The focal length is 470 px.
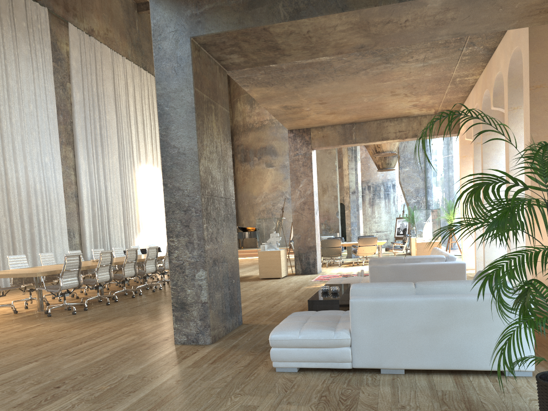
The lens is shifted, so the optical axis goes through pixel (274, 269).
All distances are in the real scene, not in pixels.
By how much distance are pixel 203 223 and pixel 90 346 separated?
77.0 inches

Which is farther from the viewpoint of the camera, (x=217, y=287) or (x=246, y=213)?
(x=246, y=213)

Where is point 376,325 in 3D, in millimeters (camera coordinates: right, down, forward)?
(820, 448, 3763)

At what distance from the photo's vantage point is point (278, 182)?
86.4ft

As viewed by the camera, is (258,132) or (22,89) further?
(258,132)

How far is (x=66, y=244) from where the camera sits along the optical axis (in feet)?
50.8

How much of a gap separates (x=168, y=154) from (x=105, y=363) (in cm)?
228

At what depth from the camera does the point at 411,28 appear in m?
4.99

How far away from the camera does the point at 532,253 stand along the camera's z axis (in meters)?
2.48

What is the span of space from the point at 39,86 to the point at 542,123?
46.6 ft

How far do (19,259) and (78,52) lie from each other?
10.4 m

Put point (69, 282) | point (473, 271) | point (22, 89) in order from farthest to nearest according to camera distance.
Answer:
point (22, 89) → point (473, 271) → point (69, 282)

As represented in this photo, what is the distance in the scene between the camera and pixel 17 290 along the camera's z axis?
41.7ft

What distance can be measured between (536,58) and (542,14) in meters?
0.96

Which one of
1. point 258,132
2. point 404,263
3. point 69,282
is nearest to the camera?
point 404,263

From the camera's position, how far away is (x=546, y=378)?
2718 millimetres

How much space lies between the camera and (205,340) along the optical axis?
518cm

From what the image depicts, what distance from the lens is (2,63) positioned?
1311 centimetres

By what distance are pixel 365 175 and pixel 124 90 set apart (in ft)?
41.6

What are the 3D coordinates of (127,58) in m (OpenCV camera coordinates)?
(-6.18, -8.91, 19.86)

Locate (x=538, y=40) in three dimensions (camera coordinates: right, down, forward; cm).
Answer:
(319, -276, 567)

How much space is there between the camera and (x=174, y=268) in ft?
17.0

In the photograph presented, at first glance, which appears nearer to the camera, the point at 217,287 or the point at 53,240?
the point at 217,287
